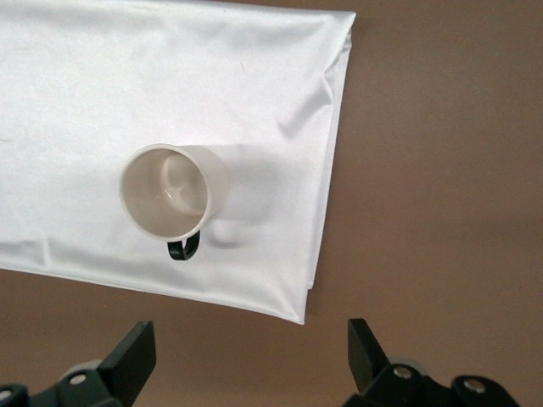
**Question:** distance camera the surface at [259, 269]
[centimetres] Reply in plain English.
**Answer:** The camera is 40.1 cm from the surface at [259, 269].

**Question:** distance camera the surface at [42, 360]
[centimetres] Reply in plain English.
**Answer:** The camera is 47.8 cm from the surface at [42, 360].

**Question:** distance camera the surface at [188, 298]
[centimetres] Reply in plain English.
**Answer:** The camera is 42.3 cm from the surface at [188, 298].

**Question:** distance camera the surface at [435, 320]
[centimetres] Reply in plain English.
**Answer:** The camera is 40.0 cm from the surface at [435, 320].

